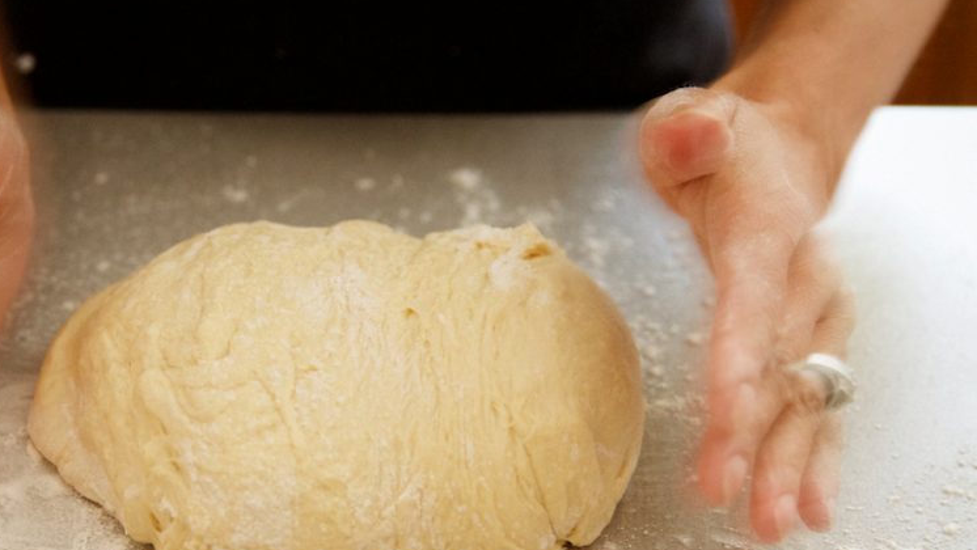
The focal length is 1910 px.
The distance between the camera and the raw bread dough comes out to 705 mm.
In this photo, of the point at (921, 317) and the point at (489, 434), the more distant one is the point at (921, 317).
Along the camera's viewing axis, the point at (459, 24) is 954 mm out.
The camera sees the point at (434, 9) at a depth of 945 mm.
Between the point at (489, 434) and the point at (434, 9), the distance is 310 mm.
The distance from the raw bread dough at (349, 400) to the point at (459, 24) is 311 mm.
